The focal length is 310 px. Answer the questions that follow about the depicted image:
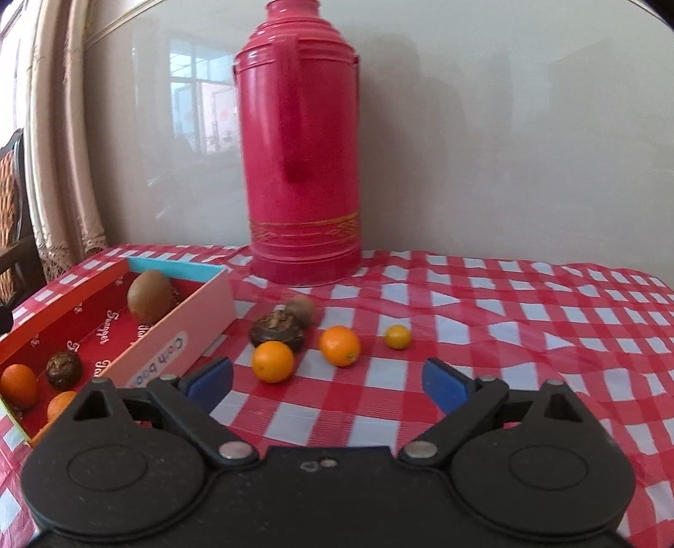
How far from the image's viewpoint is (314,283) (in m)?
0.368

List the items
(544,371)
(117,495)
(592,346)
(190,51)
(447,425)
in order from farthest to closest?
1. (190,51)
2. (592,346)
3. (544,371)
4. (447,425)
5. (117,495)

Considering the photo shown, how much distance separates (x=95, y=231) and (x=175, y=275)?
1.480 ft

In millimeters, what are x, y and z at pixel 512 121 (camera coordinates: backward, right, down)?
(-347, 263, -234)

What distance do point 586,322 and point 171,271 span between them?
0.466m

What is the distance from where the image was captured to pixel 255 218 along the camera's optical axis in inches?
14.35

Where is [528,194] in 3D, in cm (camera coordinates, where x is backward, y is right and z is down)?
(-38.6, 29.7, -13.6)

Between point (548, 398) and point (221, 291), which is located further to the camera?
point (221, 291)

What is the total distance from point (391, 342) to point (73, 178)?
720 mm

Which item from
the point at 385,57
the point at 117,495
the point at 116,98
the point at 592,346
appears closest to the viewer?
the point at 117,495

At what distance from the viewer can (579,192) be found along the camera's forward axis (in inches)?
13.99

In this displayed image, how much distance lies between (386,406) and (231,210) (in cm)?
43.8

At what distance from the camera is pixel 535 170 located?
0.368 meters

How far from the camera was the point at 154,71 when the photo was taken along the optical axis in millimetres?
433

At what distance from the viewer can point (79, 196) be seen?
20.15 inches

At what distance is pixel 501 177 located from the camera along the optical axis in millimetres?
388

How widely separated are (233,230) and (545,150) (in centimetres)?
53.4

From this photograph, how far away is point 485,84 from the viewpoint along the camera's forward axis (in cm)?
33.5

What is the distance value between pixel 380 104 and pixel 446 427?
1.443 feet

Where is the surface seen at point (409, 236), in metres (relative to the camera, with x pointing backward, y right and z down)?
(-0.464, 0.123, -0.074)

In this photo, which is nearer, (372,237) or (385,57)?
(385,57)

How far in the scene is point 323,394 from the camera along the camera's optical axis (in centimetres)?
21.9

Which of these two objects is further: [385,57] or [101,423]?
[385,57]
